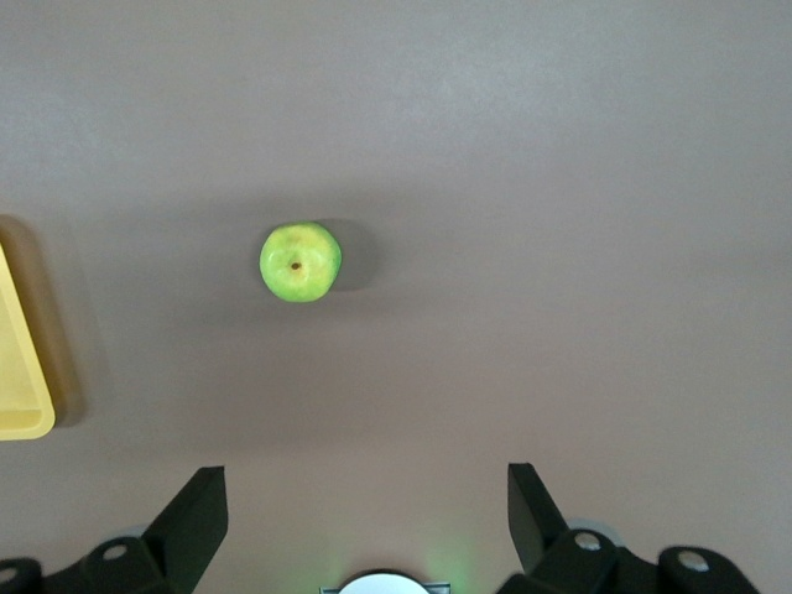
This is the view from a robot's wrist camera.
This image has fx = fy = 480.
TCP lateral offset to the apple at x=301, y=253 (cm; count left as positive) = 8
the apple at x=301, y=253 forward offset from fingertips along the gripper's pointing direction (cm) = 30
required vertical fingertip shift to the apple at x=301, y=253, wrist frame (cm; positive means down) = -7
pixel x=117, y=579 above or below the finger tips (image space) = below
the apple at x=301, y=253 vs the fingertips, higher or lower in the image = higher
